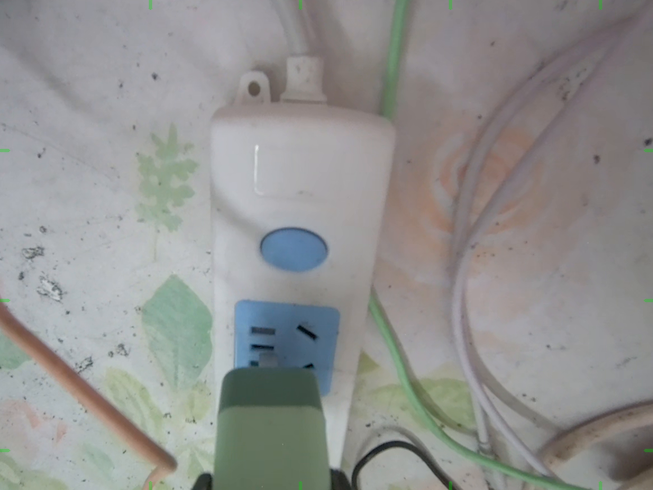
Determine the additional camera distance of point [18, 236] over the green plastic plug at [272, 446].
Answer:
5.2 cm
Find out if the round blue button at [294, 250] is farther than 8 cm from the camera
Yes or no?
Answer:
Yes
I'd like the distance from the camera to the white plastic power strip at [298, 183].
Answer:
10.7 cm
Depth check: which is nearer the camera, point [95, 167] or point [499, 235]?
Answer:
Point [95, 167]
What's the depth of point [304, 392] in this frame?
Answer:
9.3 cm
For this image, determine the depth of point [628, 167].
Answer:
14.3 cm
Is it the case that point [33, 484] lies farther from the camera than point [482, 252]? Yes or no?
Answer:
Yes
